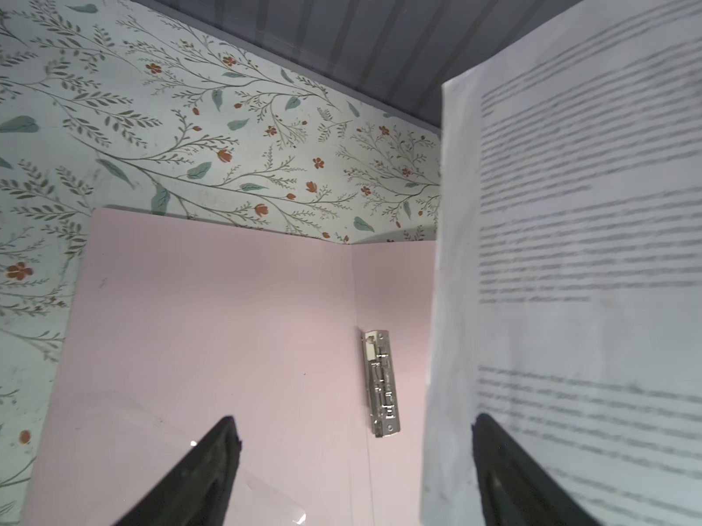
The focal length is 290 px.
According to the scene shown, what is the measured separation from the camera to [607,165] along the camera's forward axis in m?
0.123

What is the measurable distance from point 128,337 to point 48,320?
5.6cm

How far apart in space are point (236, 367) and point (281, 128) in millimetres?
285

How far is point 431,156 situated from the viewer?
0.507 meters

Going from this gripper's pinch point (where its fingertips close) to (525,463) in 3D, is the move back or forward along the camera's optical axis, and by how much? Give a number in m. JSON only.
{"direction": "back", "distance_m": 0.023}

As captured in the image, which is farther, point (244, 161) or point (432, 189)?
point (432, 189)

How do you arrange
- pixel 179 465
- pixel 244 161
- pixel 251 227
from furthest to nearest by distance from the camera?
pixel 244 161 > pixel 251 227 > pixel 179 465

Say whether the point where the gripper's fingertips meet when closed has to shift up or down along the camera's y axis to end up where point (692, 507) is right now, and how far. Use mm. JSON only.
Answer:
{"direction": "down", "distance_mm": 24}

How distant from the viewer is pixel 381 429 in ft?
0.974

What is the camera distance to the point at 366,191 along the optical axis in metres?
0.417

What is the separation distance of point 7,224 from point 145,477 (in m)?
0.222

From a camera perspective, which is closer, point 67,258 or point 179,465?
point 179,465

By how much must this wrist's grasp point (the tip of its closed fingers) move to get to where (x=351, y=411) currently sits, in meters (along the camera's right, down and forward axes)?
(0.000, 0.091, 0.208)

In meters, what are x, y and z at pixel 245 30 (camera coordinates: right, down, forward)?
(-0.157, -0.324, 0.442)

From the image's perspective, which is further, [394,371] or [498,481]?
[394,371]

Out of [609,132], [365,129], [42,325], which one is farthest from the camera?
[365,129]

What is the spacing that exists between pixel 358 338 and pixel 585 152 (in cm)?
25.8

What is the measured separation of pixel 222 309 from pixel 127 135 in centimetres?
19.9

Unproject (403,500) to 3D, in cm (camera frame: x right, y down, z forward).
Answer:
(5.2, 22.1, 29.3)

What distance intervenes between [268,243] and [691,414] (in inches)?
12.25

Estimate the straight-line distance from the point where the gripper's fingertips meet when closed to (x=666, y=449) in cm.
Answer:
11.4

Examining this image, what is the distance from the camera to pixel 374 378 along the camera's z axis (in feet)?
1.026

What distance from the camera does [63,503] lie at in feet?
0.670

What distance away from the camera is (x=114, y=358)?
0.242 meters

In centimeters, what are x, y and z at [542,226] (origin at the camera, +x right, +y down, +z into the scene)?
(8.9, -1.6, 13.6)

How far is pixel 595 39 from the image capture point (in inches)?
5.31

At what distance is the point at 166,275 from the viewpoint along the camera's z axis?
0.276 m
